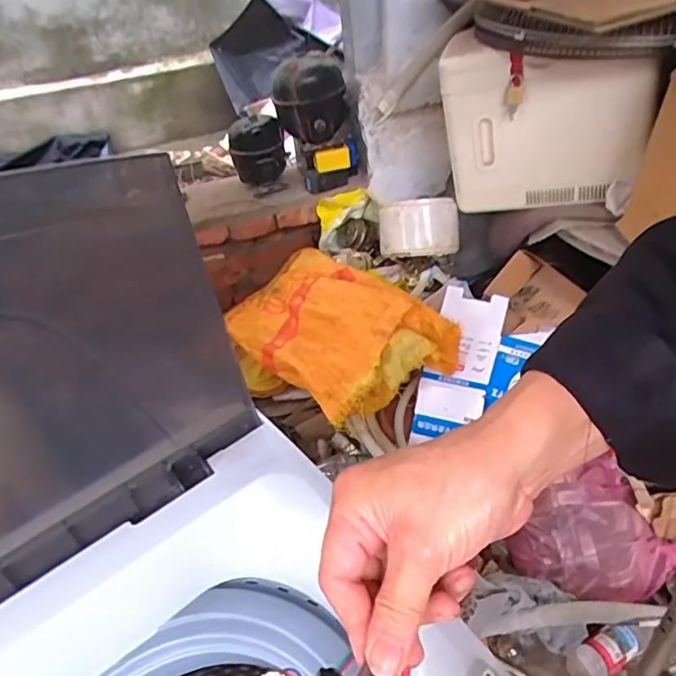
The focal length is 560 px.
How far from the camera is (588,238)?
1.108m

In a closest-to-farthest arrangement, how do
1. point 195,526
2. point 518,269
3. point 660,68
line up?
point 195,526 → point 660,68 → point 518,269

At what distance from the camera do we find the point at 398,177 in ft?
4.457

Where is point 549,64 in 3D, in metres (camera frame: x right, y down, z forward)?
(0.397, -0.512, 1.044)

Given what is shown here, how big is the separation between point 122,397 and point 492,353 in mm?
880

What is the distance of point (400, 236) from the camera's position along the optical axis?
125.5cm

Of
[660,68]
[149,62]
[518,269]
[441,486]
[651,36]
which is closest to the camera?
[441,486]

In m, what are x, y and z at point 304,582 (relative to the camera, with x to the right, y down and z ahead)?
(-0.030, 0.223, 0.508)

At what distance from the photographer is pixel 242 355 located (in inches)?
54.96

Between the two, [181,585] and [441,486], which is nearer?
[441,486]

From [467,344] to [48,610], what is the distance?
91.7 centimetres

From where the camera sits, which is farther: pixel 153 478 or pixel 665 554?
pixel 665 554

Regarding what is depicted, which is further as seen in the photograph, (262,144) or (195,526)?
(262,144)

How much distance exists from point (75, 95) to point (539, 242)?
5.684ft

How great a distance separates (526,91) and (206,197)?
725 millimetres

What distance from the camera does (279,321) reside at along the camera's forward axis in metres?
1.243

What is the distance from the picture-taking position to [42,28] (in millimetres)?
1710

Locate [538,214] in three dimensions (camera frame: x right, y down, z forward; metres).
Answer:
(0.427, -0.263, 1.186)

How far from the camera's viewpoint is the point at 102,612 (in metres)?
0.452

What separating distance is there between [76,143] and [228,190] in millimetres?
1146

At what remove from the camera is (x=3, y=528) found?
0.685 meters

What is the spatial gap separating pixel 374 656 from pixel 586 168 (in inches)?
43.98

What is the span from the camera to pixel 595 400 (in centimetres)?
28.6
